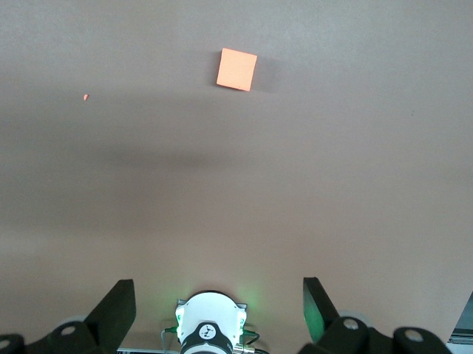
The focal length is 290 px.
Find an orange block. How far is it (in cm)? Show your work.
Position in the image: (237, 64)
Edge pixels: (219, 66), (252, 73)
Size in pixels = √((252 - 219)² + (73 - 66)²) = 34 px
Physical size ≈ 6.1 cm
Distance = focal length · physical size / size in pixels = 290 · 6.1 / 34 = 52.0 cm
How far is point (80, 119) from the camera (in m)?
0.583
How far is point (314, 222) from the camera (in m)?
0.671
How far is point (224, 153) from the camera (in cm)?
60.9
